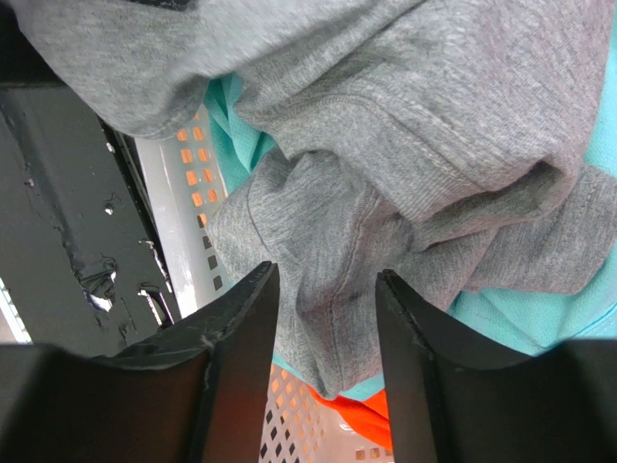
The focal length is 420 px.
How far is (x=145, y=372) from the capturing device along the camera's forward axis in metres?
0.046

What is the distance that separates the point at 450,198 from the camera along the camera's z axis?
0.118 meters

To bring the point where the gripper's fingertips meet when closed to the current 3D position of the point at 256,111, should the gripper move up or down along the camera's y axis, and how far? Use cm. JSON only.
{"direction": "up", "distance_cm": 6.0}

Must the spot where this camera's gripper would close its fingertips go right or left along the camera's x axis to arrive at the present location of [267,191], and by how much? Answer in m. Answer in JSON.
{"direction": "left", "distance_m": 0.022}

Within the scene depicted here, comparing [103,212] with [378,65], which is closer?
[378,65]

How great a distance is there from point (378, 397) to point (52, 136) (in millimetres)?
279

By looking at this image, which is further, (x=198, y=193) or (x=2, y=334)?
(x=2, y=334)

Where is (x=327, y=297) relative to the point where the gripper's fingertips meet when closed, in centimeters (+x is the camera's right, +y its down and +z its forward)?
(0.0, 0.6, -0.7)

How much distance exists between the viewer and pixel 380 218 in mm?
136

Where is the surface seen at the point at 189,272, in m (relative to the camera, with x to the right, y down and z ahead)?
(-0.052, 0.018, 0.186)

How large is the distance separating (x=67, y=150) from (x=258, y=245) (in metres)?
0.205

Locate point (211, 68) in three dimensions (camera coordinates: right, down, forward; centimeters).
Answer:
(-3.2, -5.4, 13.8)

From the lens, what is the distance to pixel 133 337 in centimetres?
31.2

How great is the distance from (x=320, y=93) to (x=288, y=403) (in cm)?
18.0

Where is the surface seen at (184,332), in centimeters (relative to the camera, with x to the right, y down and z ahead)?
(-2.6, 2.1, 8.9)

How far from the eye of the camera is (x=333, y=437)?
28.8 cm

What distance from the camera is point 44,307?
1.025 feet

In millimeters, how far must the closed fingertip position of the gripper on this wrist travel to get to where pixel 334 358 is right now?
30

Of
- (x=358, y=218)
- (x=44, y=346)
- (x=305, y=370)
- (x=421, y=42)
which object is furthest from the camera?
(x=305, y=370)

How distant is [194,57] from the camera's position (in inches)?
5.44

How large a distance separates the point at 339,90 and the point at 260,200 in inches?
2.11

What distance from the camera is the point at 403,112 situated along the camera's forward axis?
11.3 cm

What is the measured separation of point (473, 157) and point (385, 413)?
0.205 m

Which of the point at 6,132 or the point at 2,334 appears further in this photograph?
the point at 2,334

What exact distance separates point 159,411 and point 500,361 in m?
0.053

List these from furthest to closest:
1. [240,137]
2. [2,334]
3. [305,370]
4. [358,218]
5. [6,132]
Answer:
[2,334] > [6,132] > [240,137] > [305,370] > [358,218]

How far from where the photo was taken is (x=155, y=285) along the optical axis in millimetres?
305
